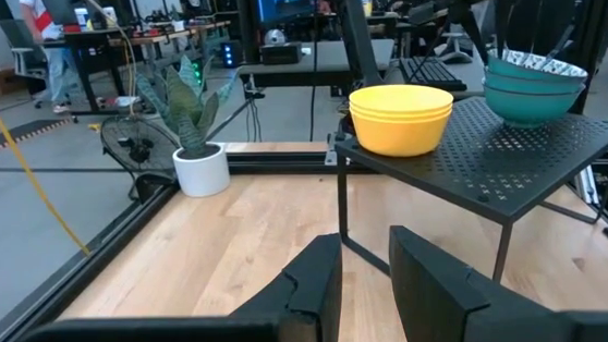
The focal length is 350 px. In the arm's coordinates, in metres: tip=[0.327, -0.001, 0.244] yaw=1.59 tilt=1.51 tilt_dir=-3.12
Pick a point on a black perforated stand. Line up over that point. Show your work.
Black perforated stand: pixel (543, 157)
Where the gripper would land: below the picture
Offset right in the picture ≈ 0.221 m
Offset up in the picture ≈ 0.267 m
Picture right, in the arm's axes = (cos(yaw), sin(yaw)) = (cos(1.59), sin(1.59)) = (-0.019, 1.000)
Picture up, in the arm's axes = (-sin(yaw), cos(yaw)) = (-1.000, -0.019)
Move = offset right × picture right + offset up × picture up = 0.221 × (-0.019, 1.000) + 0.267 × (-1.000, -0.019) = (-0.271, 0.216) m
Goal = tip + move = (0.327, -0.001) + (-0.271, 0.216) = (0.056, 0.215) m
Length of the move = √((-0.271)² + 0.216²) = 0.347 m
Lined up before moving (within 0.02 m)? 0.347 ≥ 0.02, so no
